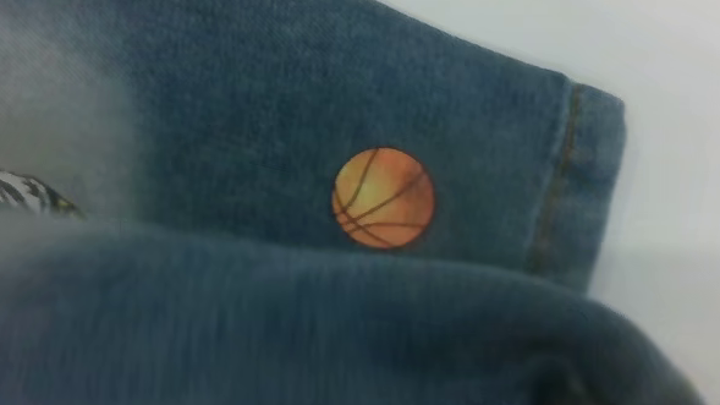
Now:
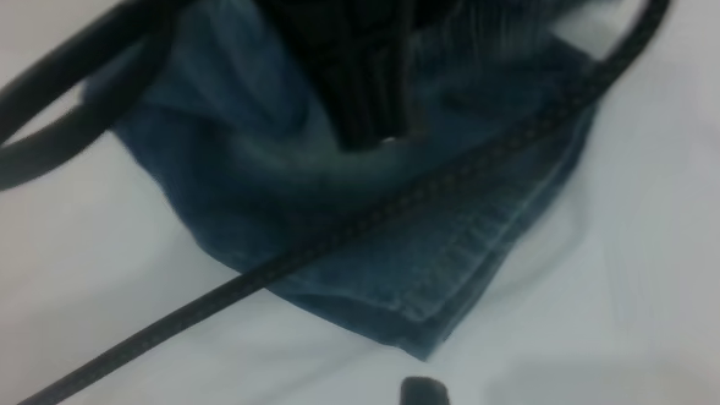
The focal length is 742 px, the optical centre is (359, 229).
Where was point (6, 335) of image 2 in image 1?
out of view
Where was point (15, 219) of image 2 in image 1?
out of view
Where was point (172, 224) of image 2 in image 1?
out of view
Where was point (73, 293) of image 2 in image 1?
out of view
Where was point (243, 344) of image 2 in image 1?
out of view
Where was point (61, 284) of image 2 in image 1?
out of view
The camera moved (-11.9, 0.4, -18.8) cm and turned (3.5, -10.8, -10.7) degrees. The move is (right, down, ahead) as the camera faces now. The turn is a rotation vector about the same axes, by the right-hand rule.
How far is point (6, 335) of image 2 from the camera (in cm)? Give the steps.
In image 1: out of view, so can't triangulate
Depth by eye ~ 45.4 cm
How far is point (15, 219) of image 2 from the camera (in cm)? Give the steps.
In image 1: out of view, so can't triangulate
Depth by eye ~ 47.2 cm
